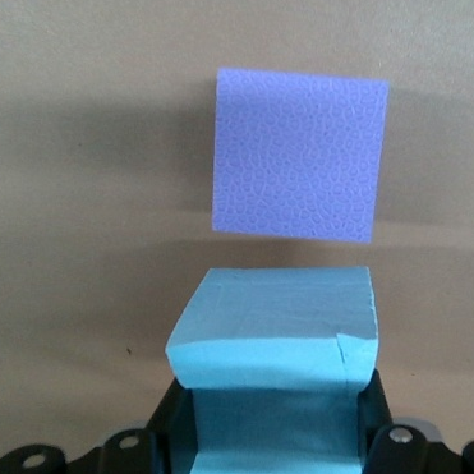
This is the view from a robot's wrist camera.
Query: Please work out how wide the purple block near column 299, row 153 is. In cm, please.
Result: Around 5.8 centimeters, I'd say.
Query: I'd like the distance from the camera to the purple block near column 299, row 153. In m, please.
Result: Looks like 0.172 meters.
